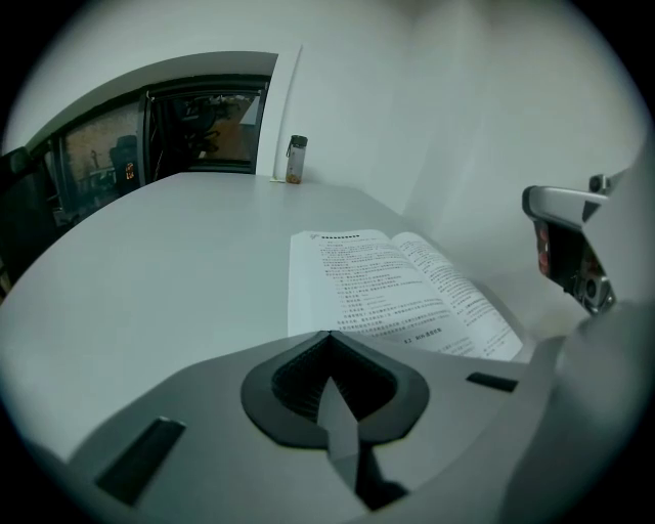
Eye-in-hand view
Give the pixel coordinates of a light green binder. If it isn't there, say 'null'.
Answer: null
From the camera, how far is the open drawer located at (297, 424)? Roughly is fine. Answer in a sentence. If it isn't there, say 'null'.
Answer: null
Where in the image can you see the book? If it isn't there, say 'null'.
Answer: (379, 281)
